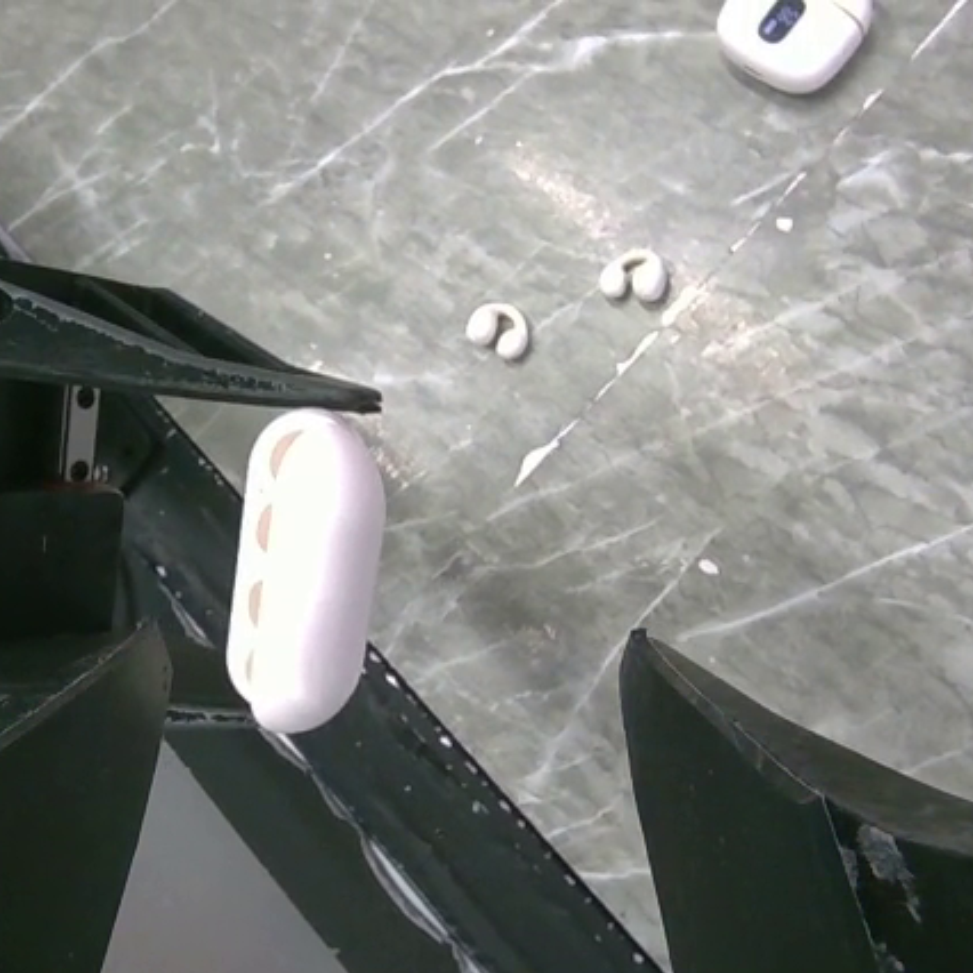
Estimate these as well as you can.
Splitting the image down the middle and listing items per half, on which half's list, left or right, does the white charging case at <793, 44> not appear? left
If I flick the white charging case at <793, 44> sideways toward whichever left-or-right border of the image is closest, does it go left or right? right
